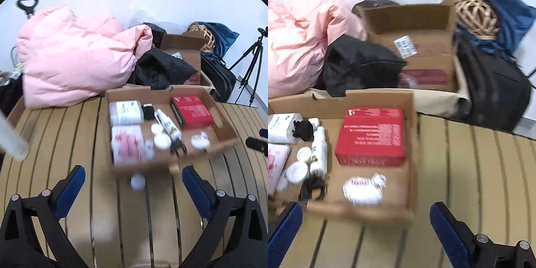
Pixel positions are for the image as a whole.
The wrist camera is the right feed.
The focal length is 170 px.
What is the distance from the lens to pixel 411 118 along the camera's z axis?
0.874ft

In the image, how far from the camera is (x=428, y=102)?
14.49 inches

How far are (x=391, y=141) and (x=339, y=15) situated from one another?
12.18 inches

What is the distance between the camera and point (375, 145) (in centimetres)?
24.7

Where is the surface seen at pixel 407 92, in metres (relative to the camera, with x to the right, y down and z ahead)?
(0.011, -0.069, 0.287)

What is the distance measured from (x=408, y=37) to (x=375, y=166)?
340mm

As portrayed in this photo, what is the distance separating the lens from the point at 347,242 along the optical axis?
189 mm

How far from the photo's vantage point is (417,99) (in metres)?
0.365

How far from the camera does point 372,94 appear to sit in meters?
0.288

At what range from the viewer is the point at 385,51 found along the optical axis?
29.6cm

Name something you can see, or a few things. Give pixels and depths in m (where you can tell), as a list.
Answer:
- crumpled white wrapper [365, 189]: 0.238 m
- cable [312, 186]

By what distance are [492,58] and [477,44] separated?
79 millimetres

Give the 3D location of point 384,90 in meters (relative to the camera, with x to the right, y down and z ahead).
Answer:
(-0.029, -0.075, 0.289)

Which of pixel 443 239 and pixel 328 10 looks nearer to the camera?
pixel 443 239

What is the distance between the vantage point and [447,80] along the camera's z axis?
44.7 centimetres

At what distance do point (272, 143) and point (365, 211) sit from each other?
0.253 metres

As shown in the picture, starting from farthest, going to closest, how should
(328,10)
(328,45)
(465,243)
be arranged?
1. (328,45)
2. (328,10)
3. (465,243)

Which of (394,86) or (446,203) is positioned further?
(394,86)
